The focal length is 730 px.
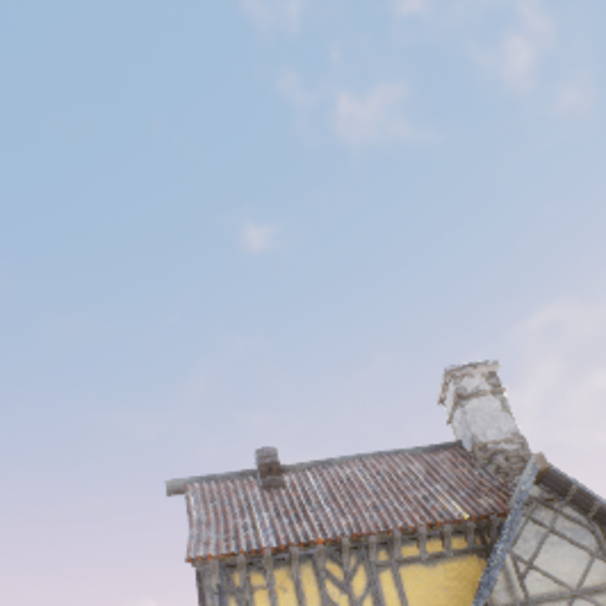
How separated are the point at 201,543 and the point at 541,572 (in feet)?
21.0

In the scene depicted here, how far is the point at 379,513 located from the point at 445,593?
2.12 m

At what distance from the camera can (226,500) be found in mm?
15822

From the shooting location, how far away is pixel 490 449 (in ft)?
55.8

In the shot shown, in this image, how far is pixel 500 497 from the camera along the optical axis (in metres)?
14.8

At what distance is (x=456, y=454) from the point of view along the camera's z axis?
57.1 ft

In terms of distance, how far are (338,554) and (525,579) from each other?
371cm

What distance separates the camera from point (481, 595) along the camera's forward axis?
1099 centimetres

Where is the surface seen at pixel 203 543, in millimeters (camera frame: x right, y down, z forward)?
(-1930, 4891, 13691)

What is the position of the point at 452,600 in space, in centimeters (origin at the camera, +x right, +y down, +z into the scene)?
(291, 592, 1320)

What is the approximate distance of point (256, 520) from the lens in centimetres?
1460

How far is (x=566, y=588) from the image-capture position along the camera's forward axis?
11608 mm

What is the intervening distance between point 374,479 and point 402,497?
3.65ft

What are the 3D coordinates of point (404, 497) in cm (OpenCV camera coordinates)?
(223, 444, 1526)

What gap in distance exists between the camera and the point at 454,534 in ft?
46.5

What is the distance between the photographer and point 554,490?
12771 mm
